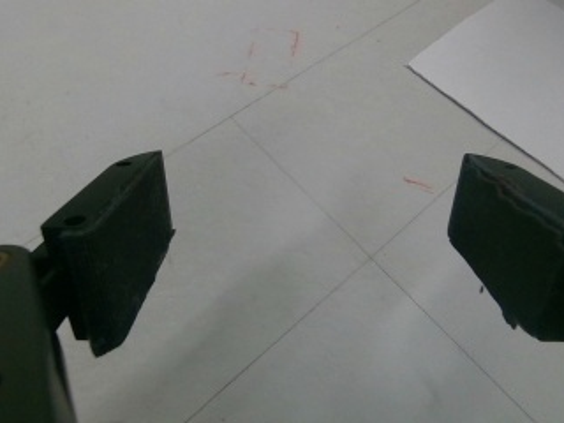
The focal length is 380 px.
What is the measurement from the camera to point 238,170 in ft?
0.56

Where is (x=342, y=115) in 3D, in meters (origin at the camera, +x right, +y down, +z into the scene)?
(0.029, -0.046, 0.183)

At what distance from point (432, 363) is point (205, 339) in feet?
0.27

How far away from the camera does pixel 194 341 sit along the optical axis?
0.449 ft

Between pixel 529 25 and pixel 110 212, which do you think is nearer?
pixel 110 212

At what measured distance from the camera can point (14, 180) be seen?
0.539 feet

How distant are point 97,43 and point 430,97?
175 millimetres

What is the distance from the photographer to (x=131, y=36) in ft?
0.67

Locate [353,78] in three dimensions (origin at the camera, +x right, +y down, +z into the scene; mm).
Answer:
(36, -68, 194)

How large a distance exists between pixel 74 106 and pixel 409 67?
168 millimetres

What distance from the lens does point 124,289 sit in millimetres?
80

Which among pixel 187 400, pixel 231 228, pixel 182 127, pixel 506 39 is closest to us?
pixel 187 400

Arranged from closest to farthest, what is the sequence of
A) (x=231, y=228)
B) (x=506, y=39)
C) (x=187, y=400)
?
(x=187, y=400), (x=231, y=228), (x=506, y=39)

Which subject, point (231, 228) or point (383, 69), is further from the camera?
point (383, 69)

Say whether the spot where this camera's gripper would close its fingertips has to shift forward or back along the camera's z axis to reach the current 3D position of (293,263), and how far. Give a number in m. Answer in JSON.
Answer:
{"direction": "forward", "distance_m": 0.043}

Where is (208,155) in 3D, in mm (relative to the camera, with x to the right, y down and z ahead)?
(-33, -25, 172)

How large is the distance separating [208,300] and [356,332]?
5.6 cm

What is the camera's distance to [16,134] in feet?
0.57

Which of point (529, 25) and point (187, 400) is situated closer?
point (187, 400)

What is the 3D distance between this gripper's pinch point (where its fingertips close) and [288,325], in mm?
56

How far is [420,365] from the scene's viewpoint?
134 millimetres

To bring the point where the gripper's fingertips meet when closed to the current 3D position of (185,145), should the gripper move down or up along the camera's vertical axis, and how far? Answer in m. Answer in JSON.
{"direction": "up", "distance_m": 0.025}

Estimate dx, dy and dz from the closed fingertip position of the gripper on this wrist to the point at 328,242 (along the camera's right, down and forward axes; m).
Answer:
(0.013, 0.017, 0.047)

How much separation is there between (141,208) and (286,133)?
0.10 metres

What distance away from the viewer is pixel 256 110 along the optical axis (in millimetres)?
184

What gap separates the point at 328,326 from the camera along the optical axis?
0.14m

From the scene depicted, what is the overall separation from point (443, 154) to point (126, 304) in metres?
0.15
